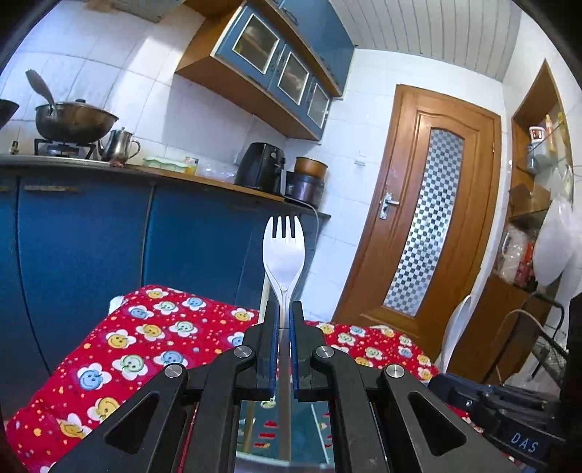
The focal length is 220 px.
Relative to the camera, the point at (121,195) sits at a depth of 430mm.
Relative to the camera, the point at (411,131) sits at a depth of 1204mm.
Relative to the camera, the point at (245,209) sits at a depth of 850mm.
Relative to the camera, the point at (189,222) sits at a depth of 646mm.
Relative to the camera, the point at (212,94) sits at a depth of 994mm.
